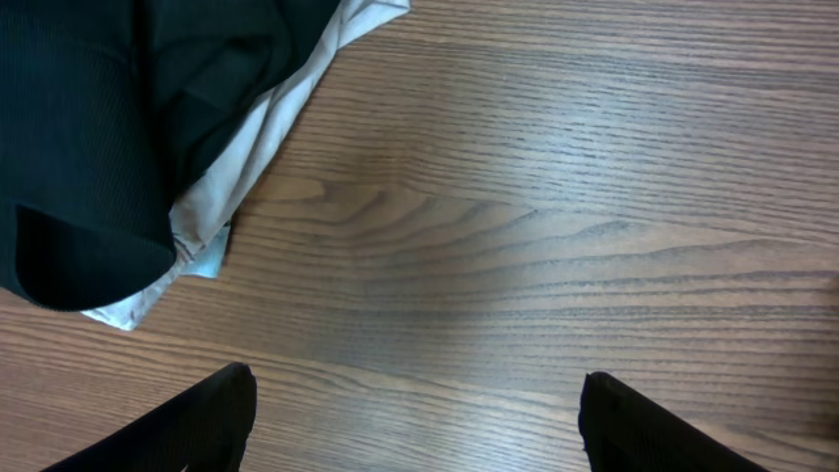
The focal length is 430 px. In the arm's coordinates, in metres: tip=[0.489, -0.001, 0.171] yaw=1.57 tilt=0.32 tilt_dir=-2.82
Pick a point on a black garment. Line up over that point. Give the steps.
Black garment: at (118, 118)
Going straight down, the gripper lands at: (448, 249)
Error right in the picture ≈ -0.109 m
Error up in the picture ≈ 0.065 m
Picture right, in the arm's axes = (cos(yaw), sin(yaw)) = (cos(1.57), sin(1.57)) = (0.001, 1.000)
Picture up, in the arm's axes = (-sin(yaw), cos(yaw)) = (-1.000, 0.001)
Move = error right * picture right + error up * picture up = -0.109 * (0.001, 1.000) + 0.065 * (-1.000, 0.001) = (-0.065, -0.109) m
Target = tip + move = (0.489, -0.001) + (-0.065, -0.109) = (0.424, -0.110) m
Length of the move = sqrt((-0.065)^2 + (-0.109)^2) = 0.127 m
Already lined up (within 0.02 m)? 0.127 >= 0.02, so no
